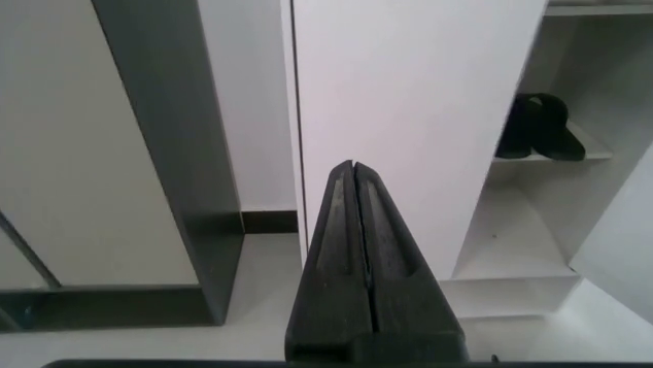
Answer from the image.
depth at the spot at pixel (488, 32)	13.6 in.
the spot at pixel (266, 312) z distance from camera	28.2 in.
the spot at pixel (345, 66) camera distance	14.3 in.
